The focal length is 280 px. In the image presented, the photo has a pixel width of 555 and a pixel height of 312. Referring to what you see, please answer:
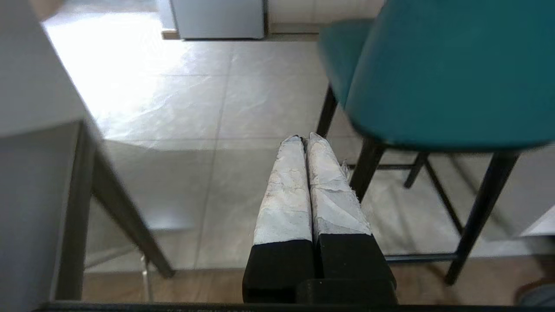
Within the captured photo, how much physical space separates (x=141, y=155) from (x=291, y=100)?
779 mm

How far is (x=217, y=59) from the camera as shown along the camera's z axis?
182.7 cm

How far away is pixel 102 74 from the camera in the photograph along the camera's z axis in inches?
65.35

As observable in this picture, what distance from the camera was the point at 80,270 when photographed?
11.08 inches

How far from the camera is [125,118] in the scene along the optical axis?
4.438 feet

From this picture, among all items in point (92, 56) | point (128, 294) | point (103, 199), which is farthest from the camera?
point (92, 56)

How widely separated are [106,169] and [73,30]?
2348 millimetres

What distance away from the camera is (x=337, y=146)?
1254 millimetres

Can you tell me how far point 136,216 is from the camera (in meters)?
0.575

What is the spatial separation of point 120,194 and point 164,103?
3.475 ft

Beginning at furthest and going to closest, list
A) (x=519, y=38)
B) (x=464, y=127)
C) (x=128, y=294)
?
(x=128, y=294)
(x=464, y=127)
(x=519, y=38)

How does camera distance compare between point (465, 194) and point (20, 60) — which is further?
point (465, 194)

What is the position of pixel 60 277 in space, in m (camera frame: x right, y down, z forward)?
(-0.193, 0.104, 0.246)

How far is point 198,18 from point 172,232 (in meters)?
1.585

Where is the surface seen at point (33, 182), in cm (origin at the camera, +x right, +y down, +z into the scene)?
(-28.2, 2.6, 31.9)

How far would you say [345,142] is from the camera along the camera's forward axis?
126.9 centimetres

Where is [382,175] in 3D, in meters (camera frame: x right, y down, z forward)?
(0.415, 0.062, 1.128)

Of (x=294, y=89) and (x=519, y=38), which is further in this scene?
(x=294, y=89)

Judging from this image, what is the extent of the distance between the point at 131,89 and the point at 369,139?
1494 millimetres

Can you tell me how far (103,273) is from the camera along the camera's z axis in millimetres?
809

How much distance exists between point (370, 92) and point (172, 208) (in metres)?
0.820

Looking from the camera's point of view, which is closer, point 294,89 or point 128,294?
point 128,294

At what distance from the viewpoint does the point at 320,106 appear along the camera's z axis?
146.1 cm
